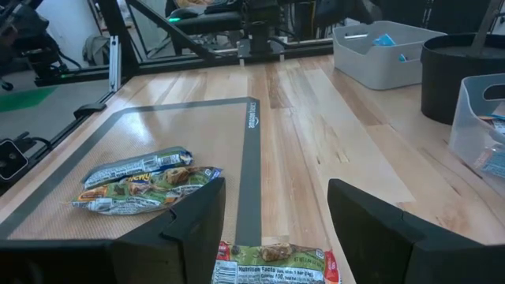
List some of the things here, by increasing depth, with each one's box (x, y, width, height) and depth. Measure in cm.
- green snack bar package: [211, 241, 131, 43], 20.0 cm
- green snack bar package: [72, 167, 150, 48], 28.0 cm
- clear plastic bin: [449, 74, 56, 122], 28.4 cm
- black plant pot: [421, 34, 84, 91], 31.8 cm
- green snack bar package: [83, 147, 110, 42], 31.9 cm
- brown baking mat: [0, 98, 260, 147], 40.4 cm
- gray plastic bin: [333, 21, 112, 69], 45.9 cm
- gray backpack: [83, 36, 27, 29], 346.5 cm

